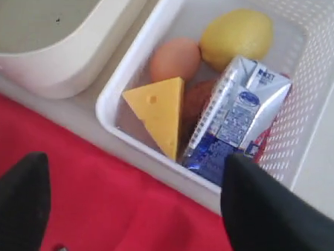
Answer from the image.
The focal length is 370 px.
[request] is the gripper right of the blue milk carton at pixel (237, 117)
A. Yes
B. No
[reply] B
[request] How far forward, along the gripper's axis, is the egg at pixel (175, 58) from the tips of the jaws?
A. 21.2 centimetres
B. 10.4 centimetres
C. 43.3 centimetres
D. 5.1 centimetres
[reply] A
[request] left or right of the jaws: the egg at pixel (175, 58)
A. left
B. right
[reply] B
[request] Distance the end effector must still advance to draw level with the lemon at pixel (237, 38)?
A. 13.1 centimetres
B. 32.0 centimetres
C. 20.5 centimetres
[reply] C
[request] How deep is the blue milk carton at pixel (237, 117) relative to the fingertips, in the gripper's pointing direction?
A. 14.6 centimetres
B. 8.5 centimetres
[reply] A
